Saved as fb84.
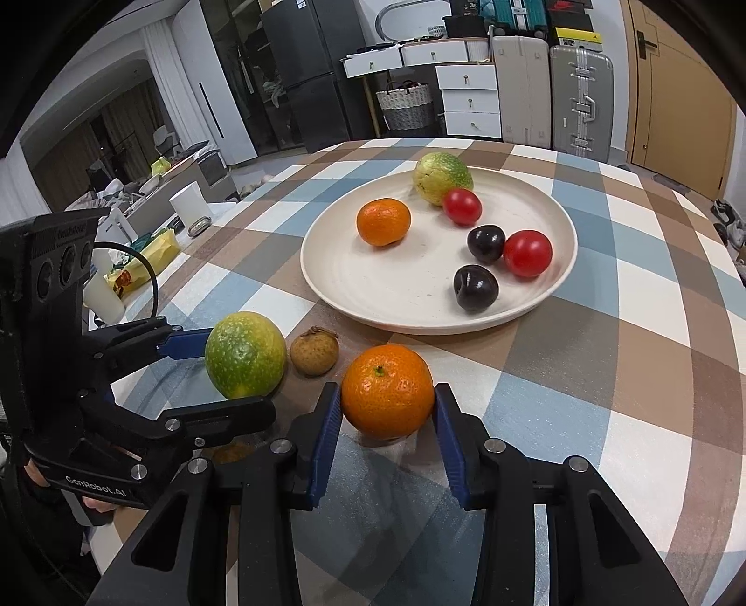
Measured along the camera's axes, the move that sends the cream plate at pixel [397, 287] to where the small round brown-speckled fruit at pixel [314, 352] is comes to 0.04 meters to the left, 0.04 meters down and 0.04 meters back.
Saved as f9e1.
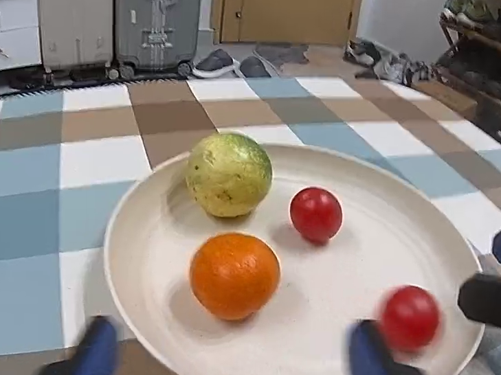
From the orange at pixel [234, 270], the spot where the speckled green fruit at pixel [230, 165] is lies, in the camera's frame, 0.00 meters to the left, 0.05 meters up and 0.05 meters forward.
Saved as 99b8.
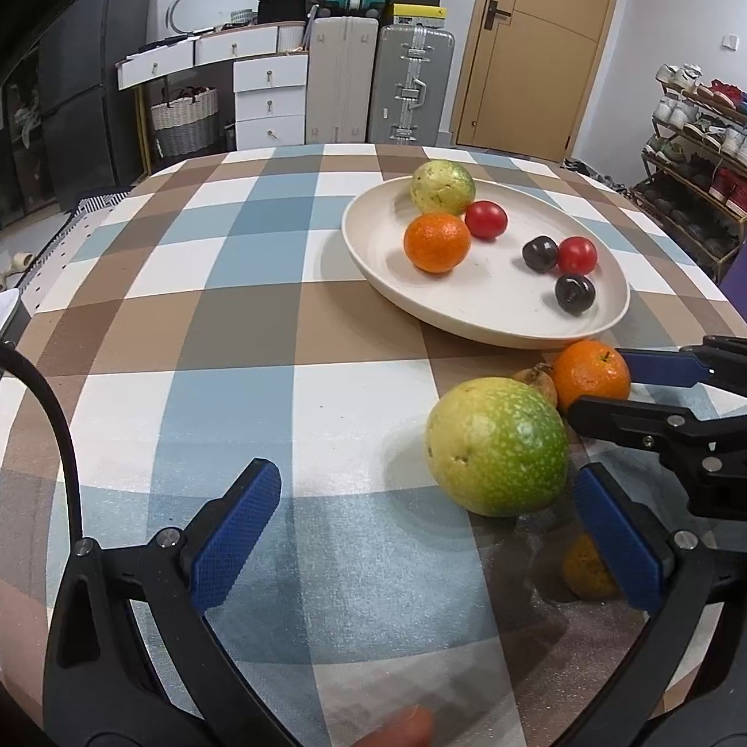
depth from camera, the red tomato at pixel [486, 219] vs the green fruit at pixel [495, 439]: farther
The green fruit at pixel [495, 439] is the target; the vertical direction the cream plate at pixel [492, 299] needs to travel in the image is down.
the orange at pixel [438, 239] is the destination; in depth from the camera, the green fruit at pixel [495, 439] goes farther
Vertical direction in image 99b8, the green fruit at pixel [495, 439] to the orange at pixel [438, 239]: up.
